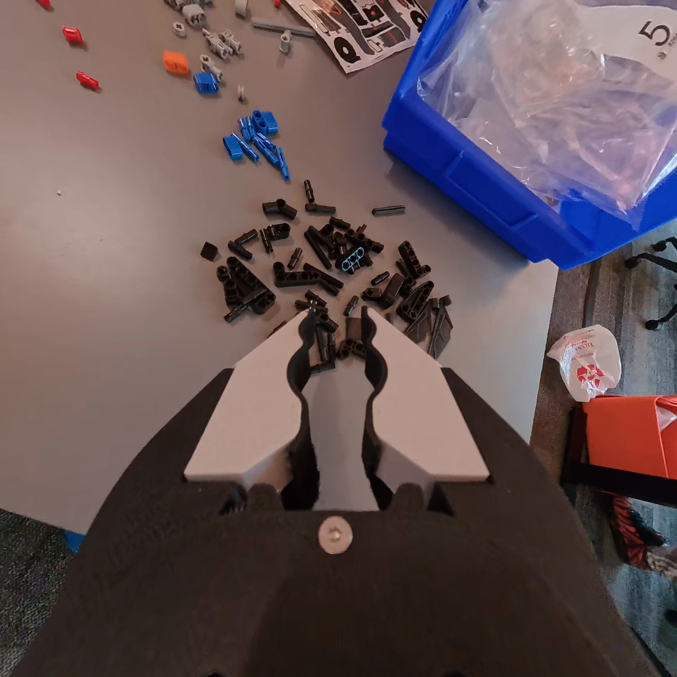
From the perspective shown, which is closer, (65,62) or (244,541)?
(244,541)

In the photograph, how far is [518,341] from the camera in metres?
0.26

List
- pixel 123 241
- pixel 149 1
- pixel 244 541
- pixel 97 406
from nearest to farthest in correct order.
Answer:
1. pixel 244 541
2. pixel 97 406
3. pixel 123 241
4. pixel 149 1

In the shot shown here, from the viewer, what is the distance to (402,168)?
255 mm

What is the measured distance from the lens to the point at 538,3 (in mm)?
217

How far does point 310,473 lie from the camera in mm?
174

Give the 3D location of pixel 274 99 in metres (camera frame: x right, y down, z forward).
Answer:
(-0.051, -0.191, 0.227)

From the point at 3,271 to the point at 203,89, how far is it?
17.4 cm

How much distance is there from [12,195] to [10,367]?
96mm

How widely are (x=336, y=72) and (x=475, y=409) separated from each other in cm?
31.6

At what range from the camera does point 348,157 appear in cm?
23.9

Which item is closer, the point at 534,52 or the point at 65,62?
the point at 65,62

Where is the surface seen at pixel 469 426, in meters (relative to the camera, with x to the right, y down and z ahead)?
(0.034, 0.023, 0.074)

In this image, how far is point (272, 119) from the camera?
21.3cm

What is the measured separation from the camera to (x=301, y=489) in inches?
6.72

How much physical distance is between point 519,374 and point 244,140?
0.29 meters

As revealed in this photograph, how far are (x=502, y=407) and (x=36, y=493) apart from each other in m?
0.29

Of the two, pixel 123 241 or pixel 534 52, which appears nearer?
pixel 123 241

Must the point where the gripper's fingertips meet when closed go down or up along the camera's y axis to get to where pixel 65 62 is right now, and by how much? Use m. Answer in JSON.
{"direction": "up", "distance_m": 0.160}

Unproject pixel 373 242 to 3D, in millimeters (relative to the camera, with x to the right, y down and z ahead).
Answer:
(26, -73, 216)

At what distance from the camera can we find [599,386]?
1.23m

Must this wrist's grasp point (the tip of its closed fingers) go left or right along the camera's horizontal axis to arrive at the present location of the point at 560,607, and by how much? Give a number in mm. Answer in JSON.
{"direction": "right", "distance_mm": 32}

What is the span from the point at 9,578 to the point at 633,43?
1.29 metres

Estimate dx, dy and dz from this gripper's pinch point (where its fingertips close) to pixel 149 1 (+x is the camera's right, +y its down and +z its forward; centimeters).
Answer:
(-14.0, -23.2, 5.6)

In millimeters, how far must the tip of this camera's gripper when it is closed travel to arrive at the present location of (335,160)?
154

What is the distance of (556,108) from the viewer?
0.693ft

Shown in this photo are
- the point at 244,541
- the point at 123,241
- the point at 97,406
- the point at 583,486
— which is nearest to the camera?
the point at 244,541
